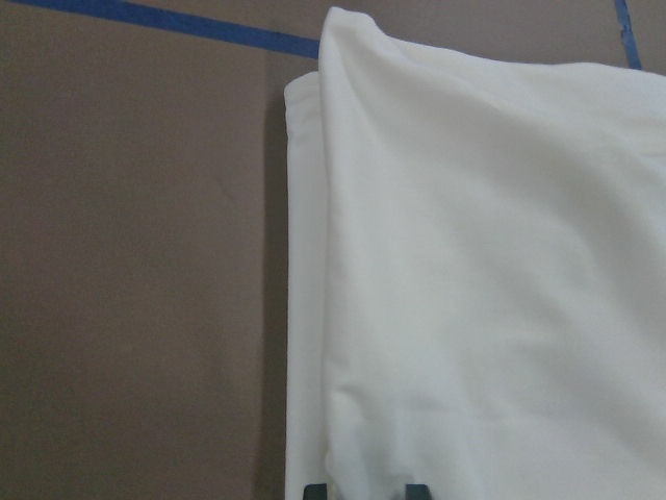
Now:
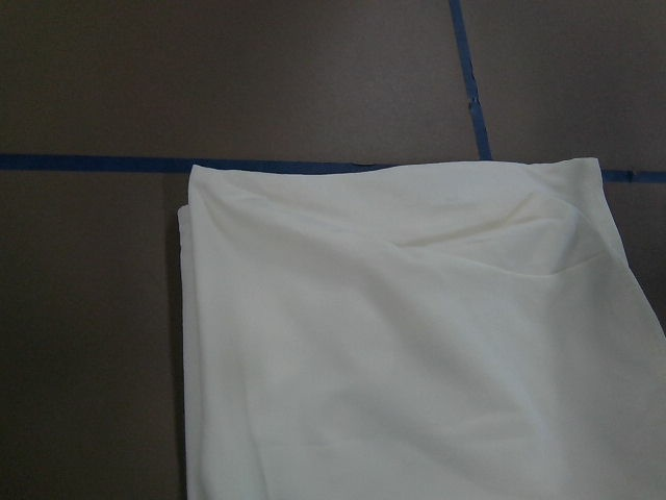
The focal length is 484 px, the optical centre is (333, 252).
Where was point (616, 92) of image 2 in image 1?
out of view
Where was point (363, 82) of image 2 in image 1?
out of view
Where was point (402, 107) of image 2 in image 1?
[547, 15]
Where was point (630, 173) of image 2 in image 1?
out of view
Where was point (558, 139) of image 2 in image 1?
out of view
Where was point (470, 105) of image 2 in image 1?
[624, 29]
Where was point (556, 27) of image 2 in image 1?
out of view
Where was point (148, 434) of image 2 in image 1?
[202, 407]
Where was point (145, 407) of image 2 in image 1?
[200, 366]
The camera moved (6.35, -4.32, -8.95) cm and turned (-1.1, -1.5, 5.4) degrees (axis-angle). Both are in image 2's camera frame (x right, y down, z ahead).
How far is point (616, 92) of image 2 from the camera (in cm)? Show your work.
Match in image 1: out of view, so can't triangulate
Depth ≈ 41.4 cm
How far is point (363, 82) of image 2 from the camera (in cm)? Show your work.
Match in image 1: out of view, so can't triangulate
Depth ≈ 35.3 cm
